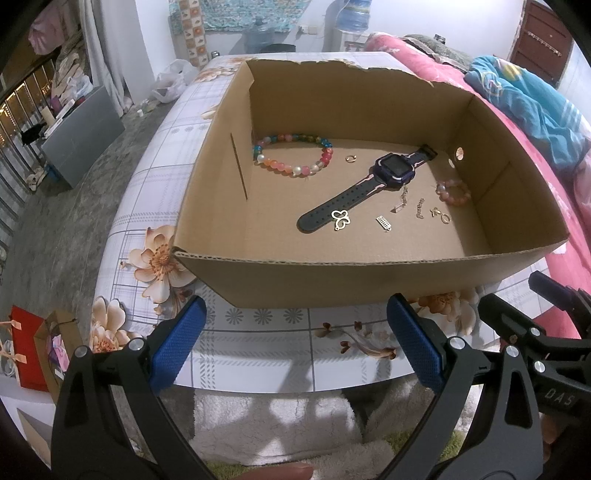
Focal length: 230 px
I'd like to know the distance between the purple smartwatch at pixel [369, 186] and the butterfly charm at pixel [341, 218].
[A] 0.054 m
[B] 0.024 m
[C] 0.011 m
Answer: A
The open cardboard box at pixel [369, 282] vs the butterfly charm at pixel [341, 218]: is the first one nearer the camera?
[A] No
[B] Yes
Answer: B
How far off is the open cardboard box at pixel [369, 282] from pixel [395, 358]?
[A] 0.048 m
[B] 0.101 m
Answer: B
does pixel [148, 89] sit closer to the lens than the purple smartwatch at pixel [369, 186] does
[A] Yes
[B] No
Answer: B
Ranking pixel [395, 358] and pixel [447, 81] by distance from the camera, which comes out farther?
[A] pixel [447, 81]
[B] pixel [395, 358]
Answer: A
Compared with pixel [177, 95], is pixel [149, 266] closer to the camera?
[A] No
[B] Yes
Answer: B
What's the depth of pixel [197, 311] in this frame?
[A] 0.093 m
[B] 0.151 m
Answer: A
